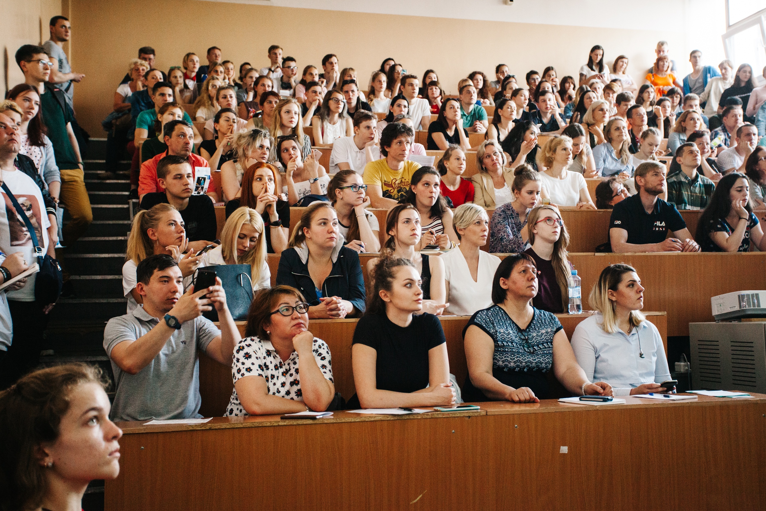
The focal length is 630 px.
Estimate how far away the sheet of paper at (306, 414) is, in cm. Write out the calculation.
Opposite edges: (281, 415), (333, 414)
Real size parallel to the image plane ≈ 15.3 cm
Size in the image = √((333 − 281)² + (415 − 414)²) = 52 px
Depth = focal length × real size ÷ size in the image = 630 × 15.3 ÷ 52 = 185.4 cm
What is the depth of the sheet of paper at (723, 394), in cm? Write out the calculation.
Opposite edges: (686, 392), (750, 394)
Real size parallel to the image plane ≈ 22.8 cm
Size in the image = √((750 − 686)² + (394 − 392)²) = 64 px
Depth = focal length × real size ÷ size in the image = 630 × 22.8 ÷ 64 = 224.4 cm
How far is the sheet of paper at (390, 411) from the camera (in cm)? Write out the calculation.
Opposite edges: (349, 411), (431, 411)
Real size parallel to the image plane ≈ 25.5 cm
Size in the image = 431 − 349 = 82 px
Depth = focal length × real size ÷ size in the image = 630 × 25.5 ÷ 82 = 195.9 cm
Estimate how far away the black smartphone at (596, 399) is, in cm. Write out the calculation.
Opposite edges: (579, 397), (612, 399)
Real size parallel to the image plane ≈ 11.4 cm
Size in the image = √((612 − 579)² + (399 − 397)²) = 33 px
Depth = focal length × real size ÷ size in the image = 630 × 11.4 ÷ 33 = 217.6 cm
